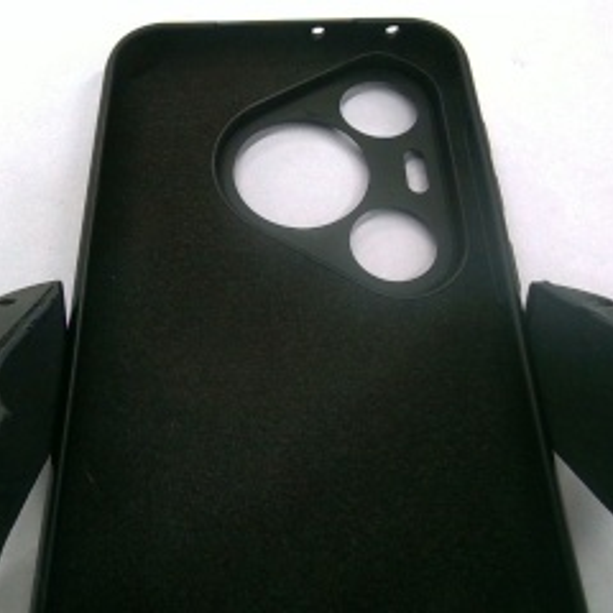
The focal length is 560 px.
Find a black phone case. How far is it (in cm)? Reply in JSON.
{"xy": [305, 466], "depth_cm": 8.2}
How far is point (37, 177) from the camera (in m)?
0.122
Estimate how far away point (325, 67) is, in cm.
11.7
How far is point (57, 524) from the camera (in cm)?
7.8
